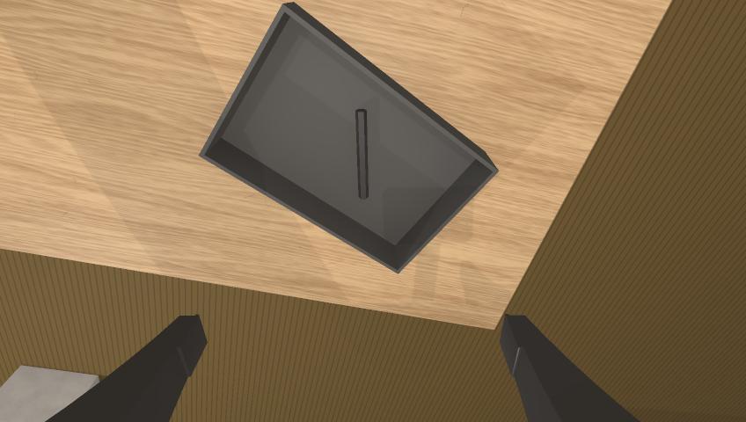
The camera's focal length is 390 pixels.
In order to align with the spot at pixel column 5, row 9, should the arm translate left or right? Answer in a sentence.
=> With respect to the fingers, the spot at pixel column 5, row 9 is located on the left.
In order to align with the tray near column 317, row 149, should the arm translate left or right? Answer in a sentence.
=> With respect to the fingers, the tray near column 317, row 149 is located on the left.
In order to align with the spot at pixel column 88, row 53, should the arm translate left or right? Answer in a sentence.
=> With respect to the fingers, the spot at pixel column 88, row 53 is located on the left.
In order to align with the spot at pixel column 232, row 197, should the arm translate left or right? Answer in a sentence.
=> With respect to the fingers, the spot at pixel column 232, row 197 is located on the left.
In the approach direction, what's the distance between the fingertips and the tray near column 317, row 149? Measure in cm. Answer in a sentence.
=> Only counting the approach direction, the tray near column 317, row 149 is forward of the fingertip plane by 19.7 centimeters.
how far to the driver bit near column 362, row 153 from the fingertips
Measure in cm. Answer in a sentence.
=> The Euclidean distance from the gripper fingertips to the driver bit near column 362, row 153 is 19.0 centimeters.
